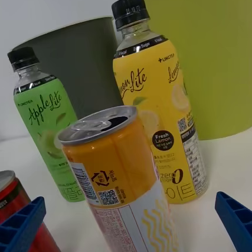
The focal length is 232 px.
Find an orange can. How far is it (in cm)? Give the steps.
Location: (127, 198)
Edge pixels: (95, 217), (163, 191)
Apparent span = sqrt((163 - 95)^2 + (217 - 191)^2) = 73 px
True span ≈ 4.6 cm
Depth = focal length * true span / apparent span = 232 * 4.6 / 73 = 14.6 cm
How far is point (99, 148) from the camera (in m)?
0.122
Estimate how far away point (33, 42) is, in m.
0.360
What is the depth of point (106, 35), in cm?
40.7
